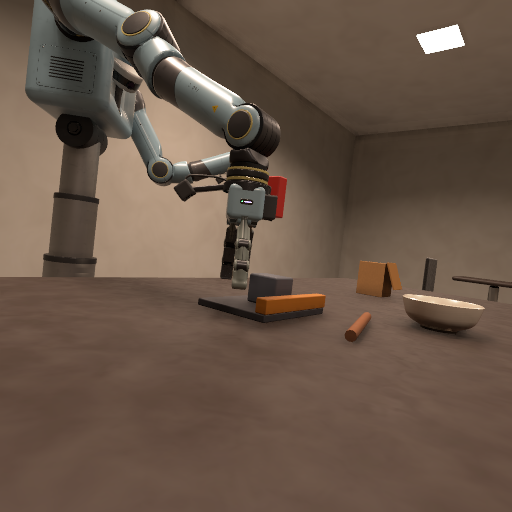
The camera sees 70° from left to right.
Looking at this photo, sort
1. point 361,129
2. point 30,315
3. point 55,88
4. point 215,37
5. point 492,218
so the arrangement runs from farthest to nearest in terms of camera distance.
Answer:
point 361,129, point 492,218, point 215,37, point 55,88, point 30,315

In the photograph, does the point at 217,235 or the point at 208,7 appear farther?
the point at 217,235

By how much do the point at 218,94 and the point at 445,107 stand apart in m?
5.585

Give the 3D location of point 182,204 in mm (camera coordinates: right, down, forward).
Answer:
(-761, -533, 3796)

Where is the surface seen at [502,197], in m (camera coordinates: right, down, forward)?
(3.549, -0.842, 5.280)

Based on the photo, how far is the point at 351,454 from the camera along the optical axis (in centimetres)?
20.7

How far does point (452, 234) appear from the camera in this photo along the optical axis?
222.77 inches

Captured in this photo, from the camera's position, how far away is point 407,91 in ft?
15.585

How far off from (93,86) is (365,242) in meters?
6.062

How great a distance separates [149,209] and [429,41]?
3.186 m

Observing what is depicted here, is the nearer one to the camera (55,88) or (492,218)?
(55,88)

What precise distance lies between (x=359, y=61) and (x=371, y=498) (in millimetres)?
4745

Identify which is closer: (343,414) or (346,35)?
(343,414)

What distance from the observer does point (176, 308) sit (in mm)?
562

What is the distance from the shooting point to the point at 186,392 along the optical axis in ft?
0.864

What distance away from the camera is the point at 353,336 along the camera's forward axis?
0.474 meters

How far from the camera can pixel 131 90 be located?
1059 mm

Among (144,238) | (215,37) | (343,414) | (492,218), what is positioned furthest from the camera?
(492,218)

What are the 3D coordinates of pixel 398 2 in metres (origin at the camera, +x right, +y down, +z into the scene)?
(1.219, -2.168, 3.137)

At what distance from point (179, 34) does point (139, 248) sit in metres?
2.100

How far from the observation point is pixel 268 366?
0.341 meters

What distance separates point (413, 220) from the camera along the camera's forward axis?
6.026 meters

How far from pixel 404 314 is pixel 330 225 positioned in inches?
224.06
